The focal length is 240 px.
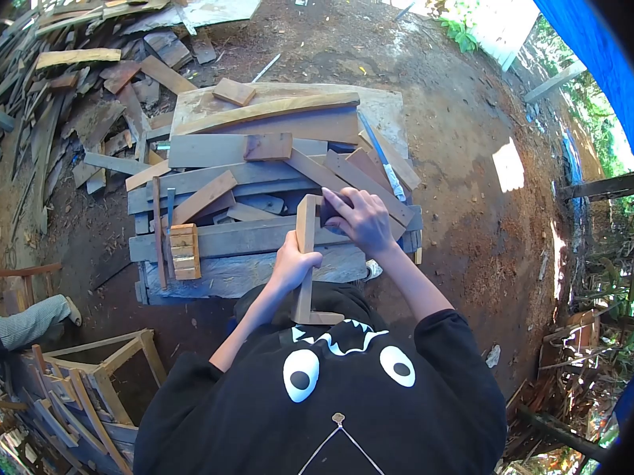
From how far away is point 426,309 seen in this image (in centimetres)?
37.7

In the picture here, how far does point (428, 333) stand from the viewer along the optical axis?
1.113ft

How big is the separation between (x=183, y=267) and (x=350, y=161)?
55.1 cm

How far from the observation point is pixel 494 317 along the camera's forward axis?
5.400 ft

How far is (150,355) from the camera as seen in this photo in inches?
39.79

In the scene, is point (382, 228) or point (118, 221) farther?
point (118, 221)

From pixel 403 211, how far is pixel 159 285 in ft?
2.57

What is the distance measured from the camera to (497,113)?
1810mm

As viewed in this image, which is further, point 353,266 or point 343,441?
point 353,266

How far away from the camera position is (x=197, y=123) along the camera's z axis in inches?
26.13

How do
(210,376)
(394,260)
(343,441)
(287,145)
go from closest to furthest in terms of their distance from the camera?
(343,441) → (210,376) → (394,260) → (287,145)

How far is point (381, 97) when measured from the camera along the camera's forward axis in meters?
0.80

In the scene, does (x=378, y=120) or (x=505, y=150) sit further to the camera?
(x=505, y=150)

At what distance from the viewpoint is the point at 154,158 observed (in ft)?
2.46

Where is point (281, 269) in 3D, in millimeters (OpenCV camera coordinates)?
(-54, 49, 365)

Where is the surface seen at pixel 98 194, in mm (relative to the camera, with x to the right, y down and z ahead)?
(-1526, -319, 1173)

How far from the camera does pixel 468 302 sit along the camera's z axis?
158.8 centimetres

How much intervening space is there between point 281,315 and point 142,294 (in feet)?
1.92

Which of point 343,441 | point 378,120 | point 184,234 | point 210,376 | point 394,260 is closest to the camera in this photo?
point 343,441

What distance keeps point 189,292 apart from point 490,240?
82.64 inches

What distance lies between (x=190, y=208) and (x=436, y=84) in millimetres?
2177

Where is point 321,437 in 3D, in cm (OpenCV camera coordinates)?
(0.8, 17.1, 15.7)

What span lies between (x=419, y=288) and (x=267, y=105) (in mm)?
673
